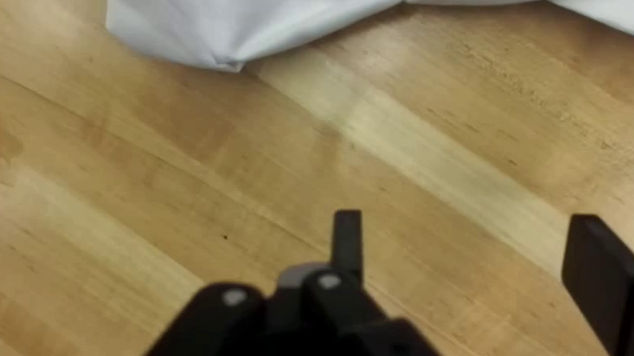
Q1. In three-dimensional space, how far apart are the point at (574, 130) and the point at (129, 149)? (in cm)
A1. Close to 21.8 cm.

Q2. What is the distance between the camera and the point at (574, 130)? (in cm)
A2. The point at (574, 130) sits about 25.0 cm away.

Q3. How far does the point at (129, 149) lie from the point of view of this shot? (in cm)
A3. I'd estimate 31.1 cm.

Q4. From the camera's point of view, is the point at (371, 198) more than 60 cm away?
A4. No

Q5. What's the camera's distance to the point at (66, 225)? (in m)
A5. The point at (66, 225) sits about 0.329 m away.

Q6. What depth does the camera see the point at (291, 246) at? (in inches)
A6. Close to 11.6 in.

